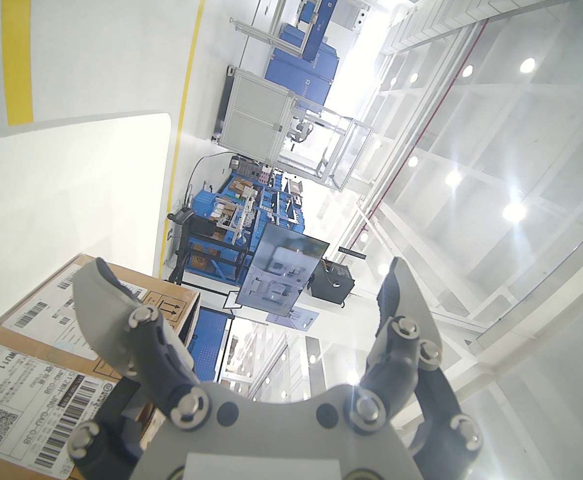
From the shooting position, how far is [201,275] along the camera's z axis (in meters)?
3.617

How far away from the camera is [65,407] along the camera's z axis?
6.32 inches

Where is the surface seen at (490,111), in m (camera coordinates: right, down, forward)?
(5.470, -3.520, 6.405)

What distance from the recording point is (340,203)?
30.772 feet

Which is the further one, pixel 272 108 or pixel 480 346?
pixel 480 346

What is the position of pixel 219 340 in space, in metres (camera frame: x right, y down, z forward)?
(-1.185, 1.647, 3.687)

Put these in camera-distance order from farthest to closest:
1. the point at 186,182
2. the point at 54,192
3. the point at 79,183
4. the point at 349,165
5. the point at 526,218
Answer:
the point at 526,218 > the point at 349,165 > the point at 186,182 > the point at 79,183 > the point at 54,192

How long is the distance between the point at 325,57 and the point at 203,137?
519.6 centimetres

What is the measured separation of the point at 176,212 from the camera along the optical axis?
266.8 cm

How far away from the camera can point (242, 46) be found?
9.962 ft

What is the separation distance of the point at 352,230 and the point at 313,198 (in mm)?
2002

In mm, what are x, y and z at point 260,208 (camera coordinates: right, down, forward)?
(-648, -650, 4842)

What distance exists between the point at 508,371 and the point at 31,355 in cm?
667.1

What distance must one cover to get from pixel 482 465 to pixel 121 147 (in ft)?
24.038

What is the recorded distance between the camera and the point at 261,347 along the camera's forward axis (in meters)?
6.999

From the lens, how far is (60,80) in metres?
0.737

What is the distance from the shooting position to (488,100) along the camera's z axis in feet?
21.328

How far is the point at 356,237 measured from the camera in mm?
9333

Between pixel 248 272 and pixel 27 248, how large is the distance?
9.228ft

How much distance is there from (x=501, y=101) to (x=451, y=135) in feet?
5.401

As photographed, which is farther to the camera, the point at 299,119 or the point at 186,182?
the point at 299,119

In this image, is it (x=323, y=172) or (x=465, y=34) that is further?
(x=465, y=34)

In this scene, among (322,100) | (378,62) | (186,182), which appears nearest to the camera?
(186,182)
